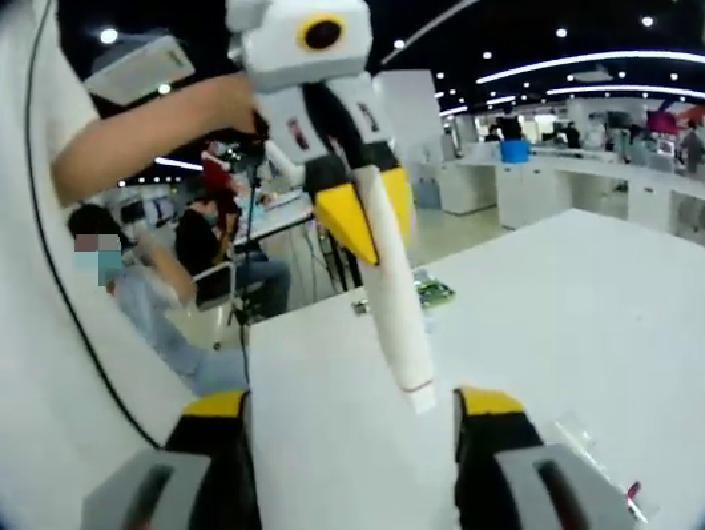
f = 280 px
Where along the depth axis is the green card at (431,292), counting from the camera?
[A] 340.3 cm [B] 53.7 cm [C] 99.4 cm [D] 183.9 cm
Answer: B
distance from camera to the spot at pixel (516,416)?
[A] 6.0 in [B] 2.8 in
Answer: B
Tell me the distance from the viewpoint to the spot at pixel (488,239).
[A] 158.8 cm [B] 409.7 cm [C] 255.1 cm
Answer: C
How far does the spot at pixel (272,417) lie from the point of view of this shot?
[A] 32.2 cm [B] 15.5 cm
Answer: A
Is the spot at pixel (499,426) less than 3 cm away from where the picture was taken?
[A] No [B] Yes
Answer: A
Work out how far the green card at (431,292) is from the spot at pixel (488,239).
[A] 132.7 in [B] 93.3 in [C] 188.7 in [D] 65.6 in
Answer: B
